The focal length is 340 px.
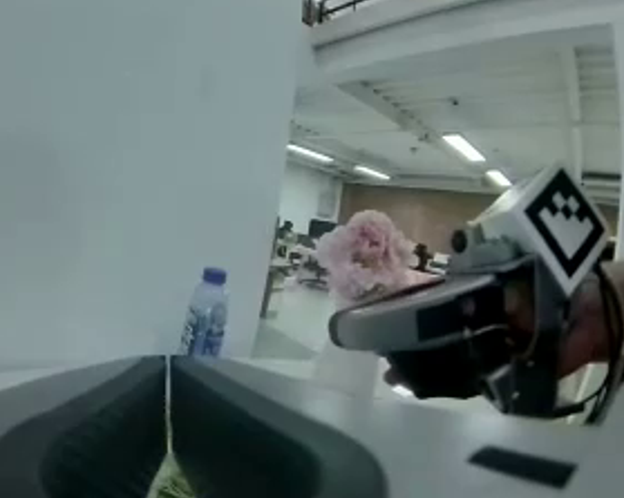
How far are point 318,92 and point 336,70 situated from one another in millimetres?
720

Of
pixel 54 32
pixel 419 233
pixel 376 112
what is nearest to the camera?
pixel 54 32

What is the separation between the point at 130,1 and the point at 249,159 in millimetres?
396

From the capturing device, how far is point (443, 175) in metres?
5.715

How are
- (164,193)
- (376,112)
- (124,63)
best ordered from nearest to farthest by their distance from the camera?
1. (124,63)
2. (164,193)
3. (376,112)

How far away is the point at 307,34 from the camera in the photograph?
2888 mm

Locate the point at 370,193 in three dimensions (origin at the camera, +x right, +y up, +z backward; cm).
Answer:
(95.0, 87.4, -568.4)

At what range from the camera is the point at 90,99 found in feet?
1.338

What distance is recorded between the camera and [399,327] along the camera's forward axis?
0.759ft

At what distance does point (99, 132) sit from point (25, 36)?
0.198 meters

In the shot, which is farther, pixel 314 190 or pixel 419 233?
pixel 419 233

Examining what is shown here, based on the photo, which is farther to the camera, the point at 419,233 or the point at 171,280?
the point at 419,233

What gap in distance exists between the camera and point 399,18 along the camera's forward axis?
7.876 feet

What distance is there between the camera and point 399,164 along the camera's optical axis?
5.657 meters

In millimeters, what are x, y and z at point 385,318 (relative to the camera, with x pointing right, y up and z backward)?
(48, -45, -235)

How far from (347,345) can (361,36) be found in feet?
10.150

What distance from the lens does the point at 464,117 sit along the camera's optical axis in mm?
4131

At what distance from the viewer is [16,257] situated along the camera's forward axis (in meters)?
0.370

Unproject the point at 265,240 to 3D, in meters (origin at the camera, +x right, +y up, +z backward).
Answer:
(-0.103, 0.019, -0.775)

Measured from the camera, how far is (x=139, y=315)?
0.564 meters

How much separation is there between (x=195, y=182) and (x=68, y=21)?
1.216 ft

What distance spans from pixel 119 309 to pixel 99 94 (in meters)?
0.382

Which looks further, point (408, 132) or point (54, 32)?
point (408, 132)
